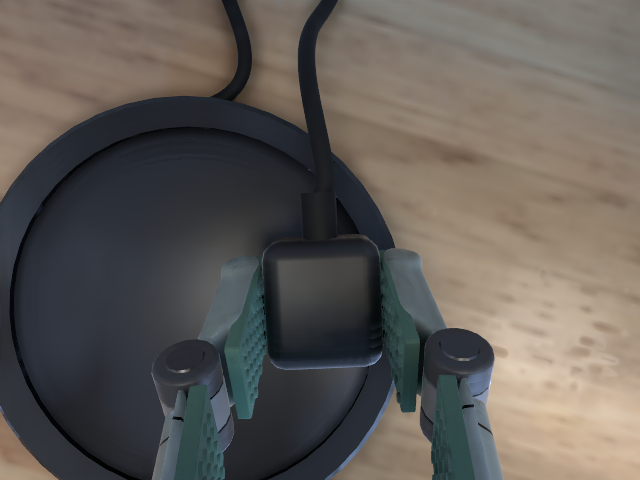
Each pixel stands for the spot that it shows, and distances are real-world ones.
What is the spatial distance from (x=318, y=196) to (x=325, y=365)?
0.051 meters

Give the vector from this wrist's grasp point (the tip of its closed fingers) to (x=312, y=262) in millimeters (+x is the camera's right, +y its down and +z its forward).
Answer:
(-3, -15, -5)

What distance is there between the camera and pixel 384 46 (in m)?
0.197

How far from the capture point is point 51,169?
0.184 meters

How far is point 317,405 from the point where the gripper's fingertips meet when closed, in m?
0.076

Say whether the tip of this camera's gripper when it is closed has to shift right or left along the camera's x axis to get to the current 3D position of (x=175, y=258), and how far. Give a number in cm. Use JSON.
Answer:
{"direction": "left", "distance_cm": 6.2}

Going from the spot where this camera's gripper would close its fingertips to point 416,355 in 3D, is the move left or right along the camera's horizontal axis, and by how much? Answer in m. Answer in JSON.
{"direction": "right", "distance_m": 0.022}

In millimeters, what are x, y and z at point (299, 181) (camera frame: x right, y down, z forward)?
(-9, -24, 186)

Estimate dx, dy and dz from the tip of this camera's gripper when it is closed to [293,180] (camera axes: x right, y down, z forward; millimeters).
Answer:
(-12, -46, 51)

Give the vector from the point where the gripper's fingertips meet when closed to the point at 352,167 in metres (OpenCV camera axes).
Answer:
(0.014, -0.054, 0.066)

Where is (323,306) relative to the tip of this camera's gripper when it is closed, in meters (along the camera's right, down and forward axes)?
(0.000, -0.002, -0.004)

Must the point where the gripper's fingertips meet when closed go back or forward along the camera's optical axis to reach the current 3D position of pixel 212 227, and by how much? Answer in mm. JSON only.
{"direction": "forward", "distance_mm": 53}

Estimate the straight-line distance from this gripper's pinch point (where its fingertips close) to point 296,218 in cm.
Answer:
6.1

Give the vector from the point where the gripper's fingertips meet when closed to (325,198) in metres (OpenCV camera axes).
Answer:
(0.001, -0.034, -0.002)

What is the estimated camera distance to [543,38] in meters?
0.196

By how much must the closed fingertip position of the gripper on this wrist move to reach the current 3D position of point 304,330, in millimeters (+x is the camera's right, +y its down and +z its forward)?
(-5, 5, -3)

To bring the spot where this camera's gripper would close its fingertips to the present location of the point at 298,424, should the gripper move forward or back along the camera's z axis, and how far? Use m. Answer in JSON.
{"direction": "forward", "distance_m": 0.058}

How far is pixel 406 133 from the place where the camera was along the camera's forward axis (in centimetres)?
19.9

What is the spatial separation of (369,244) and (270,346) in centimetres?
4.3

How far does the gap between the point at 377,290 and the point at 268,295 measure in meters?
0.032
